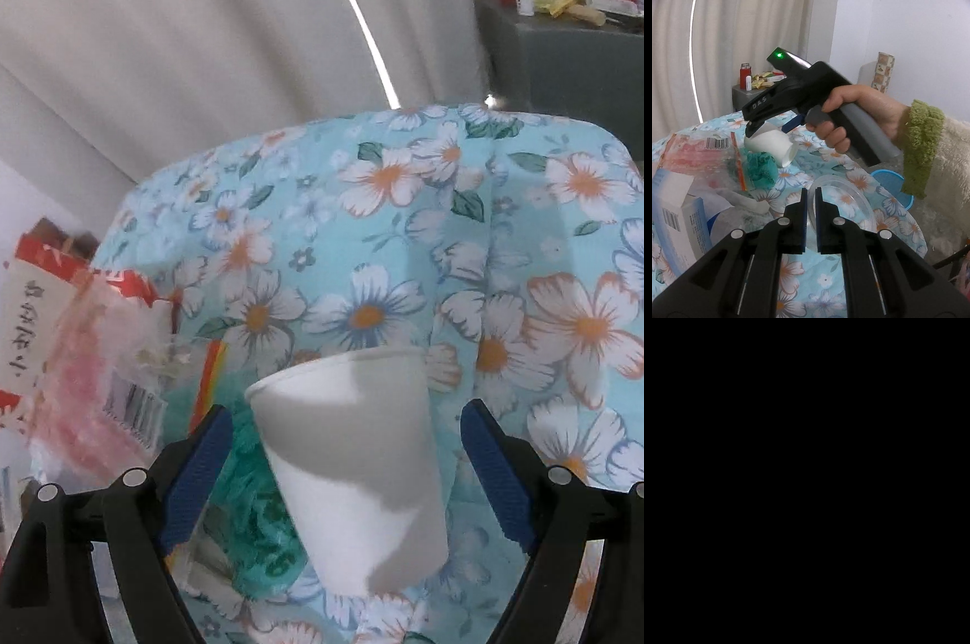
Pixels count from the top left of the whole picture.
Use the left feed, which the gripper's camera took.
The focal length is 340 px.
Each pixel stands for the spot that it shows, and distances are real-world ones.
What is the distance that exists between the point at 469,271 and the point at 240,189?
211 mm

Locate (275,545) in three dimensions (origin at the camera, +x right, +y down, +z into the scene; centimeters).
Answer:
(-2.0, 9.1, 11.7)

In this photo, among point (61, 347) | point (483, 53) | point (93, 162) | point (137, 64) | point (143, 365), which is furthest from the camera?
point (93, 162)

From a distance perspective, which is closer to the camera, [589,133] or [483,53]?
[589,133]

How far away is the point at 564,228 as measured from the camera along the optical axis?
0.159 m

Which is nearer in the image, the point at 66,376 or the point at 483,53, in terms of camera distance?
the point at 66,376

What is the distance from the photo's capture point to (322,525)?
0.329 ft

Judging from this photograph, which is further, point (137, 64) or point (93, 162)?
point (93, 162)

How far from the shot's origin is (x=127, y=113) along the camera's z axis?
0.882m

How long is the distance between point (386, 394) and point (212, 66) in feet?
3.517

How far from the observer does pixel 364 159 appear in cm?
23.3

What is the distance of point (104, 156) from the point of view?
1041 mm

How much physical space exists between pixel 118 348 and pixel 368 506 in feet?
0.435

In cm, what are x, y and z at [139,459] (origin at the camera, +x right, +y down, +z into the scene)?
(-8.3, 6.1, 13.0)

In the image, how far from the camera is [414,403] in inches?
4.06

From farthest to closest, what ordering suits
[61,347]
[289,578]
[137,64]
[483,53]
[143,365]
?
[137,64] → [483,53] → [61,347] → [143,365] → [289,578]

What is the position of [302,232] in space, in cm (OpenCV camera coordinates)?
(-1.4, -6.0, 22.7)

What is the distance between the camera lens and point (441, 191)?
19.4 cm

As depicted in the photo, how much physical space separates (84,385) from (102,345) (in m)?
0.026

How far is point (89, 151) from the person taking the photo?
0.969 metres

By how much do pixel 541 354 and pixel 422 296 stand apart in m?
0.070

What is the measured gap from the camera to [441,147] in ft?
0.685
